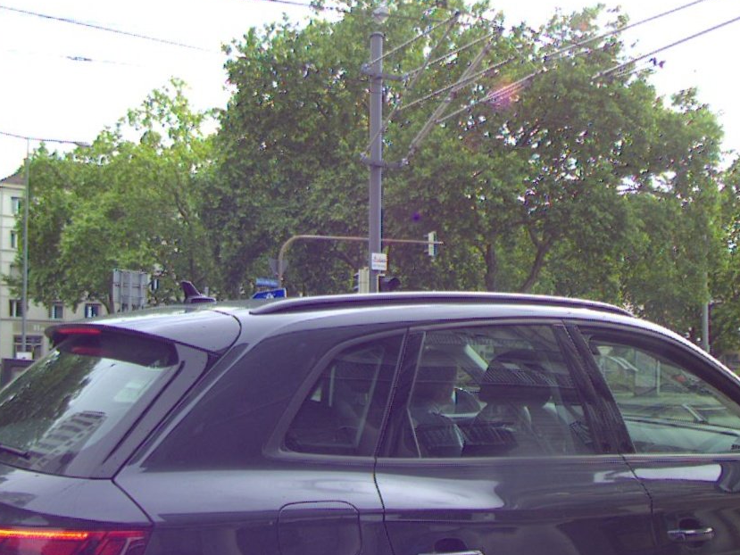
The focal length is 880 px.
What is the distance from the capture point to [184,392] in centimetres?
214

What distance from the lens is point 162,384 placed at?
82.4 inches

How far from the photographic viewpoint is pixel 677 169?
4461 cm

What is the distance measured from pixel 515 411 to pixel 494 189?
115 ft

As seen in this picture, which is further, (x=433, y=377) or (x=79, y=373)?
(x=433, y=377)

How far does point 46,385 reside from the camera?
118 inches

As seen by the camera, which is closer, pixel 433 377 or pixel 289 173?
pixel 433 377

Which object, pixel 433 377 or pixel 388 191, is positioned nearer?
pixel 433 377

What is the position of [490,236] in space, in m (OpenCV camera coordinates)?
(6.00, -1.96, 45.38)

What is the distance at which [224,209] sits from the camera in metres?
44.5

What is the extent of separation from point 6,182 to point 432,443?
8178 centimetres

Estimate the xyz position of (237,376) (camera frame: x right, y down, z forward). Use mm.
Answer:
(-336, 241, 2196)

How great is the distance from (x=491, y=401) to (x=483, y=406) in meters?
0.05

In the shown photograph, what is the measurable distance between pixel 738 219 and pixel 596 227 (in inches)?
1917

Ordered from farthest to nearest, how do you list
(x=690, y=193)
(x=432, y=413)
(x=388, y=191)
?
1. (x=690, y=193)
2. (x=388, y=191)
3. (x=432, y=413)

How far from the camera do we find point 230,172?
149ft

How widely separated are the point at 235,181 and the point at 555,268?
4360cm

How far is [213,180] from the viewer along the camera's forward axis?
44.1 metres

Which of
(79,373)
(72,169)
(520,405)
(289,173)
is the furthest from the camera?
(72,169)

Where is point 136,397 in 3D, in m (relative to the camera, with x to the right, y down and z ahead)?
(-0.56, 0.28, 2.05)

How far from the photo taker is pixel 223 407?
2.13 metres

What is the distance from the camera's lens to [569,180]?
38053 mm

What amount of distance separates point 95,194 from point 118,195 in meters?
3.92
